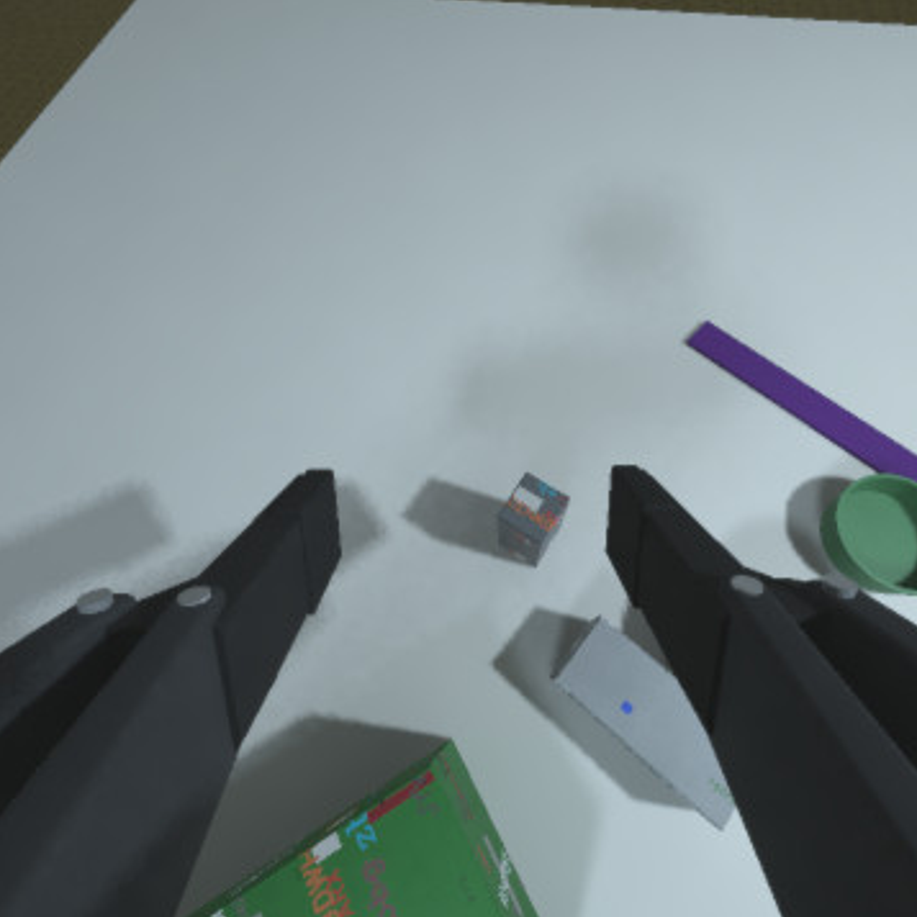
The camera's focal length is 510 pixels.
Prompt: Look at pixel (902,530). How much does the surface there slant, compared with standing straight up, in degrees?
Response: Roughly 90 deg.

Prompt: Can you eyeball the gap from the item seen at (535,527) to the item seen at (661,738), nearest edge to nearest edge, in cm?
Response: Roughly 3 centimetres.

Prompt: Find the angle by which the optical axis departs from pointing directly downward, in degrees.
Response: Roughly 22 deg.

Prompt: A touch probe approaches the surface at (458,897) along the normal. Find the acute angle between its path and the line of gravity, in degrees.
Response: Roughly 0 deg.

